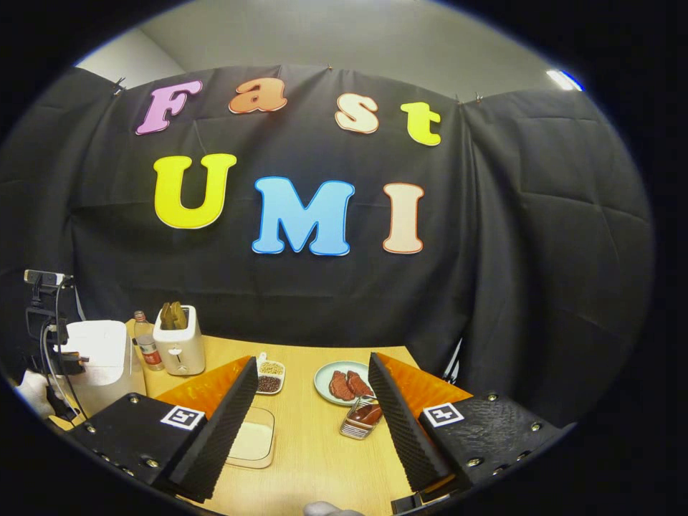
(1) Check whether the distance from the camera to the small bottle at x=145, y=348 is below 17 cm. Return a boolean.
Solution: False
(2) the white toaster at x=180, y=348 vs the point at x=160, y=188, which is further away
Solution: point at x=160, y=188
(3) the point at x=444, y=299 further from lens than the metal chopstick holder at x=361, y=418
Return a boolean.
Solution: True
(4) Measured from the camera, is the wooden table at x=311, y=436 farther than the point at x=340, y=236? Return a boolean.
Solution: False
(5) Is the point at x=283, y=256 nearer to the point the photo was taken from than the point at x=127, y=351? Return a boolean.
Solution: False
